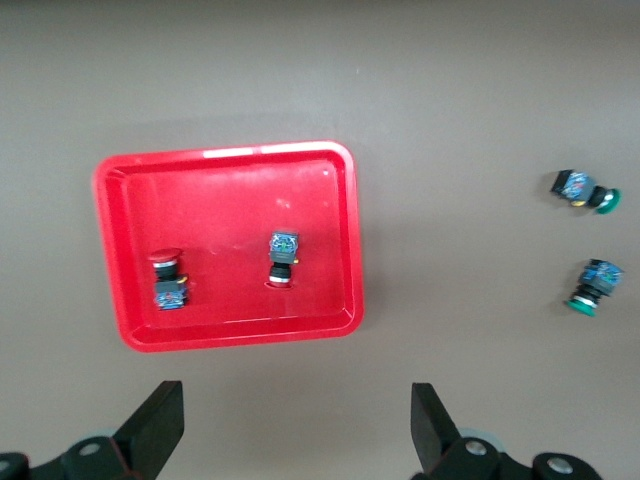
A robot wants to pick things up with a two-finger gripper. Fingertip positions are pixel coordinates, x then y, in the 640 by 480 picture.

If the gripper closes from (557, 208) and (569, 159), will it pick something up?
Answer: Yes

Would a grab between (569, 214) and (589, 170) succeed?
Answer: Yes

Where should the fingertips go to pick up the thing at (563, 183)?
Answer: [[568, 221], [594, 165]]

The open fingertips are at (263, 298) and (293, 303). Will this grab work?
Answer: No

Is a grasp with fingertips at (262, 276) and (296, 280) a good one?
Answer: Yes

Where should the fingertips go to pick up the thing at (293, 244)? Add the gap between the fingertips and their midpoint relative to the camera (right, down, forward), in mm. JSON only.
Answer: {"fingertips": [[263, 258], [305, 264]], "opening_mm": 57, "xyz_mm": [-53, 24, 533]}

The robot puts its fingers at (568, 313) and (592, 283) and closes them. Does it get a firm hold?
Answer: No

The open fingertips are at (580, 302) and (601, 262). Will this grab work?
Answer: No

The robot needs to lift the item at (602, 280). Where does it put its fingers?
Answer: [[569, 269], [603, 303]]

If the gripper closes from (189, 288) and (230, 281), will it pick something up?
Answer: No

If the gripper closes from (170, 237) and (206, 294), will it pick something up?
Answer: No

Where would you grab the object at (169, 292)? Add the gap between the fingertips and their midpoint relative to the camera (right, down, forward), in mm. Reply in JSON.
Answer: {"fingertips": [[153, 278], [194, 275]], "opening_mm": 57, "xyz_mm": [-204, 45, 528]}

